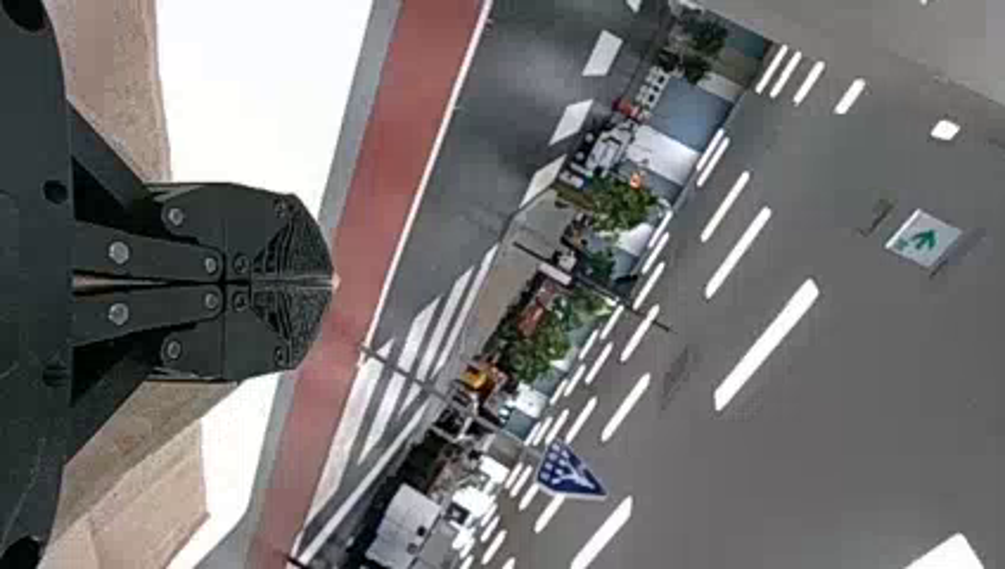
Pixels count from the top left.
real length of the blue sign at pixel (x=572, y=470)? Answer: 0.47 metres
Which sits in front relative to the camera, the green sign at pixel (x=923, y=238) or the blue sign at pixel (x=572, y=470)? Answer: The green sign
